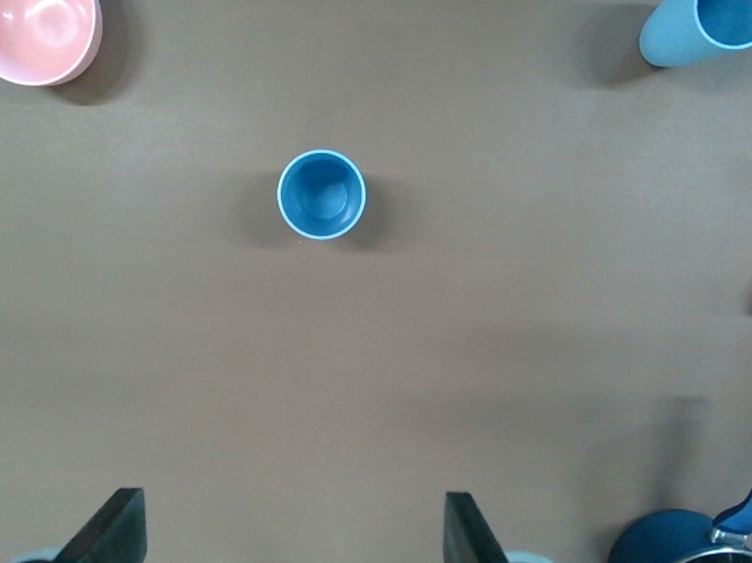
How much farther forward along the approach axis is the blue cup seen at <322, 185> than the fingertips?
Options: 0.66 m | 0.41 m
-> 0.41 m
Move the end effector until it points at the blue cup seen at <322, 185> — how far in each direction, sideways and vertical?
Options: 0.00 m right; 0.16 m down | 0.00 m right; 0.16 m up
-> 0.00 m right; 0.16 m up
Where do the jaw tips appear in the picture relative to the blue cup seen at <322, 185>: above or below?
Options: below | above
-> below
